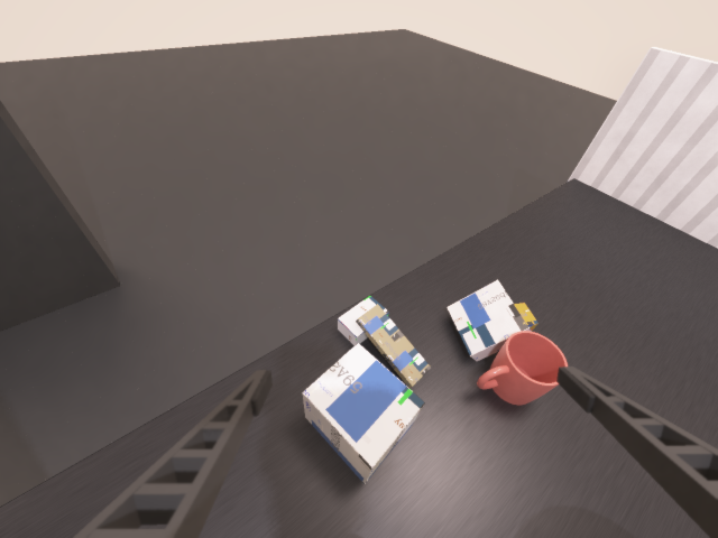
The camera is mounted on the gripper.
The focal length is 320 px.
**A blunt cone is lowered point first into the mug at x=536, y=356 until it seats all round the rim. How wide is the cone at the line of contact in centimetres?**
7.2 cm.

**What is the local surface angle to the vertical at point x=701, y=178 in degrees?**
0 degrees.

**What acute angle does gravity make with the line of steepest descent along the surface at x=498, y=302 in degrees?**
50 degrees.

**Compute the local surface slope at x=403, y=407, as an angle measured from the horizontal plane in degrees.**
0 degrees.

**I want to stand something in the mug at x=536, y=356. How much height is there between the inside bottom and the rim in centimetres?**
7.6 cm.

